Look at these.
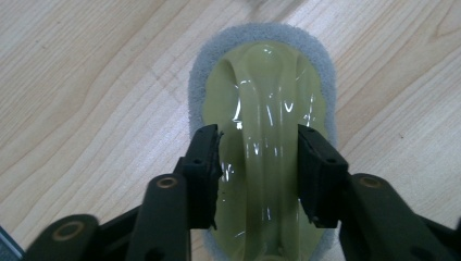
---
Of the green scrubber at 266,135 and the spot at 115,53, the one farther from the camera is the spot at 115,53.
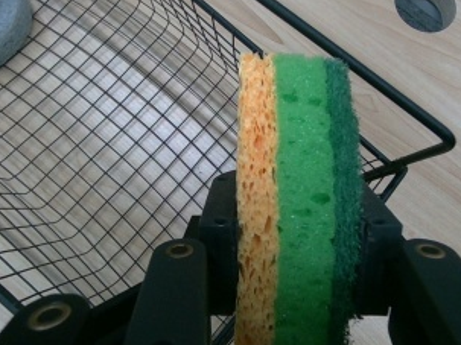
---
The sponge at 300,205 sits 0.072m from the camera.
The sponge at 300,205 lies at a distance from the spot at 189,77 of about 0.180m.
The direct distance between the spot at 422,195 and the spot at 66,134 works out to 0.240m.
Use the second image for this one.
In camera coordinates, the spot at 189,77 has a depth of 0.231m.
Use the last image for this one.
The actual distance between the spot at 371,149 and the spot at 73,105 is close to 0.188m.
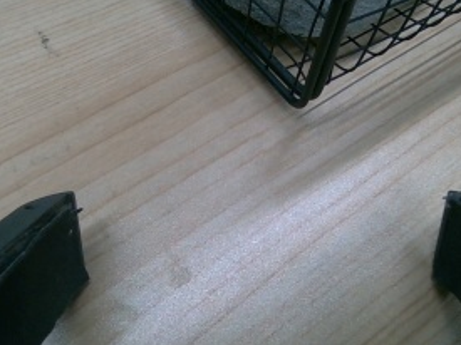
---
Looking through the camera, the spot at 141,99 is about 0.124m away.
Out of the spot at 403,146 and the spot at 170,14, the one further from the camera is the spot at 170,14.
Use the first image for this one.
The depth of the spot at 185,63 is 0.149m.
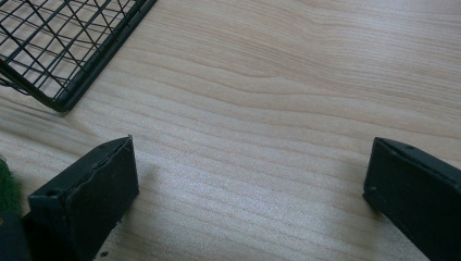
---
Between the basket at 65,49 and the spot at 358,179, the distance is 0.150m.
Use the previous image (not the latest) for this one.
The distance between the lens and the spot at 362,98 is 0.128m.
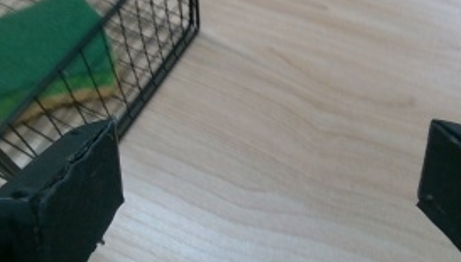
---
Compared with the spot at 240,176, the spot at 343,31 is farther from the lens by 0.059m.
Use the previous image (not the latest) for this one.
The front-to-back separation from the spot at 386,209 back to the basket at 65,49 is 0.040m.
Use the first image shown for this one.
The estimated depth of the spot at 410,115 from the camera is 0.142m.
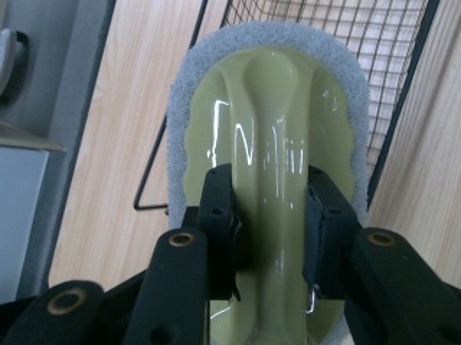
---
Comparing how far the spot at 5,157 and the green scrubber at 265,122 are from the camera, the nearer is the green scrubber at 265,122.
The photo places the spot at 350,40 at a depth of 0.276m.
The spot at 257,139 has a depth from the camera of 0.085m.
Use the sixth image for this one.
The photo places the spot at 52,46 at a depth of 1.456m.
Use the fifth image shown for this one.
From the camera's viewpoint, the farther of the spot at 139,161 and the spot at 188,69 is the spot at 188,69.
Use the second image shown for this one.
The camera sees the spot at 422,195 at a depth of 0.215m.
